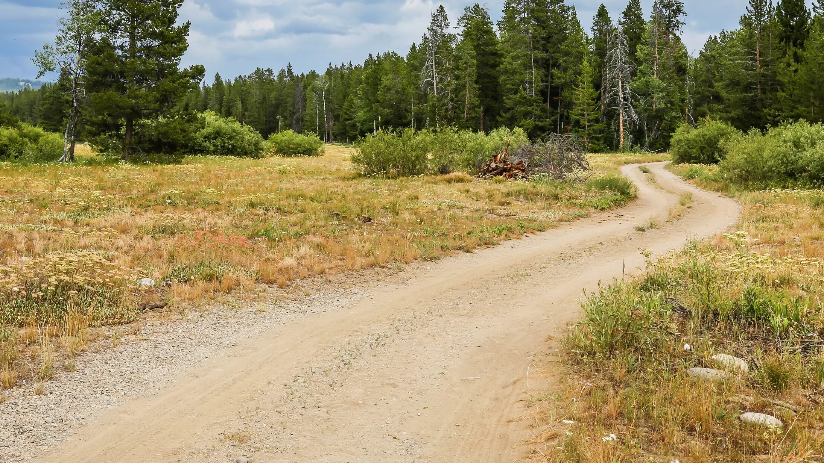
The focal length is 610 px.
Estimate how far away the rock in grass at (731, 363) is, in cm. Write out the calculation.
Opposite edges: (710, 357), (748, 369)
Actual size ~ 40.6 cm
Apparent size = sqrt((748 - 710)**2 + (369 - 357)**2) = 40 px
Depth = focal length * actual size / apparent size = 610 * 40.6 / 40 = 619.1 cm
